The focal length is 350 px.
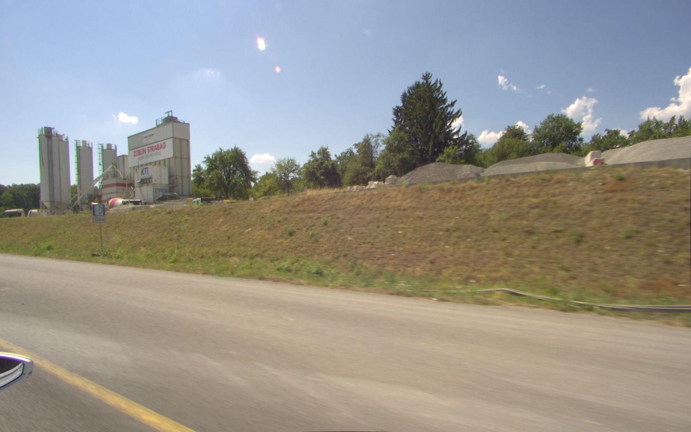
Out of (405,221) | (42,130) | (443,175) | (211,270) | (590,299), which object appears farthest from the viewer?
(42,130)

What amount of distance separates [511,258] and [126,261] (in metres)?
15.3

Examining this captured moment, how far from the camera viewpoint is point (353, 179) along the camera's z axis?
237ft

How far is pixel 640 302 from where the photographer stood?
7.45 meters

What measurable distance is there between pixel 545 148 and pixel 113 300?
87.3 meters

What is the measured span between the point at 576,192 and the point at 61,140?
90.0 metres

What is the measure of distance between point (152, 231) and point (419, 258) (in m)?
17.6

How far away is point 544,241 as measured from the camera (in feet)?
35.0

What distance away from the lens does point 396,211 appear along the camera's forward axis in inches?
589

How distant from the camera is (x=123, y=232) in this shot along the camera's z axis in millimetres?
23299

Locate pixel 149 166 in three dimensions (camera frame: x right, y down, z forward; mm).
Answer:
(-30930, -8447, 55758)

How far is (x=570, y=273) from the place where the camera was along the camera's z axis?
9229mm

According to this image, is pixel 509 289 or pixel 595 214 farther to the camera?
pixel 595 214

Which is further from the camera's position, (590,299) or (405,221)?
(405,221)

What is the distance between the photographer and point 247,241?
16.8 metres

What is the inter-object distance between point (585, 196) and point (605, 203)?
711 millimetres

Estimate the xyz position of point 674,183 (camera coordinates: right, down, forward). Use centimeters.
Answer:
(1019, -116, 1096)

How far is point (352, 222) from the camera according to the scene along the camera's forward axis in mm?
15127

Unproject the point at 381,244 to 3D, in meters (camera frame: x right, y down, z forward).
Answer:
(1.33, 0.78, 13.14)

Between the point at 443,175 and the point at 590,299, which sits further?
the point at 443,175

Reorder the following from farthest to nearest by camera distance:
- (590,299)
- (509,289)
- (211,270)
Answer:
(211,270)
(509,289)
(590,299)

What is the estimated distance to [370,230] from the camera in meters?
14.2

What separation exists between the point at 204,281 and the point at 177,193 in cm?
5210
